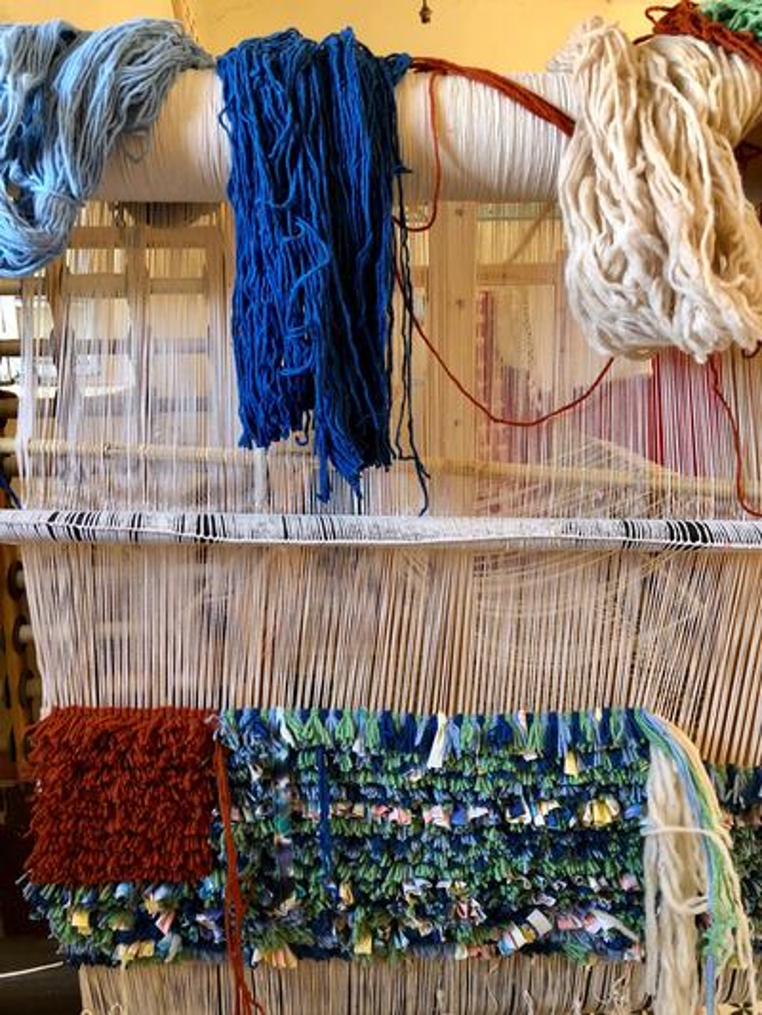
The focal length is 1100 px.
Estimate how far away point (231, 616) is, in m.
1.207
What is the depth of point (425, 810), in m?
1.214
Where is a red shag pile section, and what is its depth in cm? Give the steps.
Position in the image: (122, 796)
Opposite edges: (33, 844), (212, 747)
Size in pixels = sqrt((212 - 33)^2 + (844 - 747)^2) = 204 px
True size: about 22.2 cm
Distance = focal length * true size / size in pixels = 1100 * 22.2 / 204 = 119.7 cm
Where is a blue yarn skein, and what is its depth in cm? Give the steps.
Position in the image: (317, 246)
Opposite edges: (298, 33), (328, 494)
Size in pixels = sqrt((328 - 298)^2 + (494 - 33)^2) = 462 px
True size: about 43.5 cm
Distance = focal length * true size / size in pixels = 1100 * 43.5 / 462 = 103.6 cm
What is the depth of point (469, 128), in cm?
105.1
